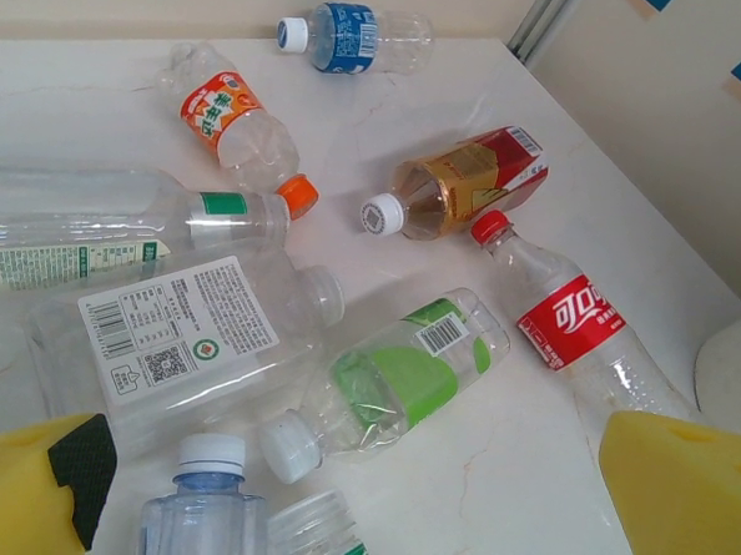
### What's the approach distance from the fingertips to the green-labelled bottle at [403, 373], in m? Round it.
About 0.14 metres along the axis.

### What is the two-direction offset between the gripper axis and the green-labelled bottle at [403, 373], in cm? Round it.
The gripper should go 3 centimetres right and 10 centimetres down.

